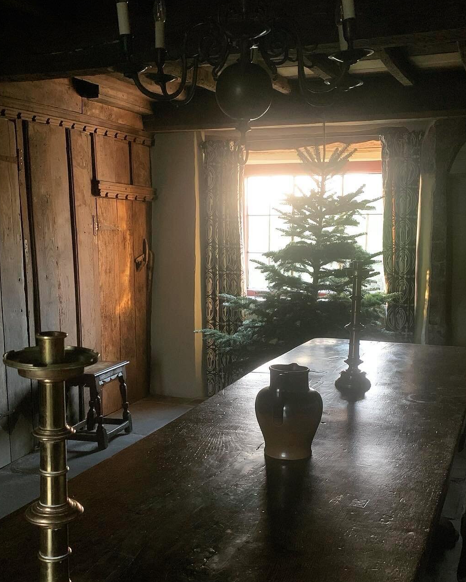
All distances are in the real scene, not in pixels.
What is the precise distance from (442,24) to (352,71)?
1973mm

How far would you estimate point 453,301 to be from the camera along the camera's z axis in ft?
16.3

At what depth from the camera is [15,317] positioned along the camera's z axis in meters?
4.21

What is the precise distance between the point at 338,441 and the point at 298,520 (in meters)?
0.56

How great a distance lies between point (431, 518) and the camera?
4.21ft

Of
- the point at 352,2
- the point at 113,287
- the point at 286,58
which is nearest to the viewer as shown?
the point at 352,2

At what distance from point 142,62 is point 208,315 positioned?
3.00 metres

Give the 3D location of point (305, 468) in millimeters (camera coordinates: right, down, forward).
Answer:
(186, 456, 1568)

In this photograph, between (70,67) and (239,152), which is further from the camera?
(239,152)

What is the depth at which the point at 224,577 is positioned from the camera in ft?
3.43

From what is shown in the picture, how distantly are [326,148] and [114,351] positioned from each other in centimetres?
258

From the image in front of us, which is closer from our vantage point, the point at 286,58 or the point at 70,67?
the point at 286,58

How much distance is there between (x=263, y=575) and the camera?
3.46 feet

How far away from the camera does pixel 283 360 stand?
10.1 feet

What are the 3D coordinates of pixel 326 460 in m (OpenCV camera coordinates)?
(0.25, 0.45, 1.63)

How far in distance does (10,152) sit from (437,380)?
10.1 feet

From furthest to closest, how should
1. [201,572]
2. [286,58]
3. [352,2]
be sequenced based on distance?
[286,58], [352,2], [201,572]

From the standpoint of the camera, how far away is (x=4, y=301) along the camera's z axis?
162 inches

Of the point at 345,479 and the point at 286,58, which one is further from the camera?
the point at 286,58

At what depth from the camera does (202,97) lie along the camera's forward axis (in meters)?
5.18

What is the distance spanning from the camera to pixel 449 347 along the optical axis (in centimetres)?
353

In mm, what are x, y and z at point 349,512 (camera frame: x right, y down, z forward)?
(252, 479, 1306)

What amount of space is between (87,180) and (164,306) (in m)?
1.47
